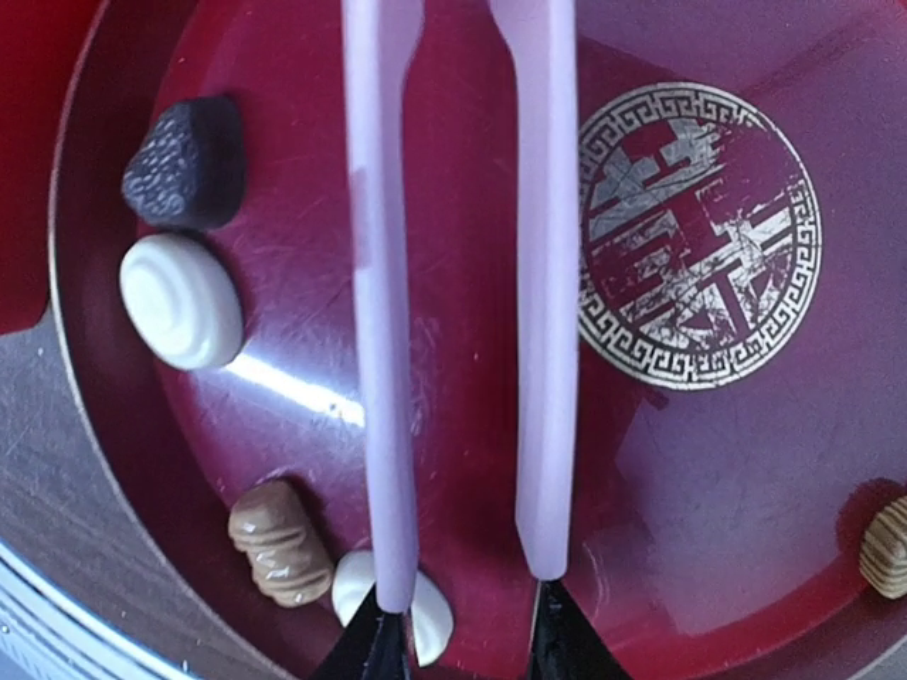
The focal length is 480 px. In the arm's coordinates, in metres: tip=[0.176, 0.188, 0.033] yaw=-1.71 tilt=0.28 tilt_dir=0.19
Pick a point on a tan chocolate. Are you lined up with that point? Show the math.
Tan chocolate: at (272, 530)
Spot straight below the gripper: (476, 537)
Offset right in the image ≈ -0.048 m
Offset up in the image ≈ 0.006 m
Image right, in the arm's axes = (cos(yaw), sin(yaw)) = (cos(-1.71), sin(-1.71)) = (-0.139, -0.990)
Image up, in the arm's axes = (-sin(yaw), cos(yaw)) = (0.990, -0.139)
Move = offset right × image right + offset up × image up = -0.048 × (-0.139, -0.990) + 0.006 × (0.990, -0.139) = (0.013, 0.047) m
Target = tip + move = (0.176, 0.188) + (0.013, 0.047) = (0.189, 0.235) m
Length of the move = √(0.013² + 0.047²) = 0.049 m
Lined up (within 0.02 m)? 0.049 ≥ 0.02, so no
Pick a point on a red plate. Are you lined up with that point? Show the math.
Red plate: at (744, 140)
Spot straight below the gripper: (476, 537)
Offset right in the image ≈ 0.064 m
Offset up in the image ≈ 0.098 m
Image right, in the arm's axes = (cos(yaw), sin(yaw)) = (cos(-1.71), sin(-1.71)) = (-0.139, -0.990)
Image up, in the arm's axes = (-sin(yaw), cos(yaw)) = (0.990, -0.139)
Move = offset right × image right + offset up × image up = 0.064 × (-0.139, -0.990) + 0.098 × (0.990, -0.139) = (0.088, -0.077) m
Target = tip + move = (0.176, 0.188) + (0.088, -0.077) = (0.264, 0.111) m
Length of the move = √(0.088² + (-0.077)²) = 0.117 m
Lined up (within 0.02 m)? 0.117 ≥ 0.02, so no
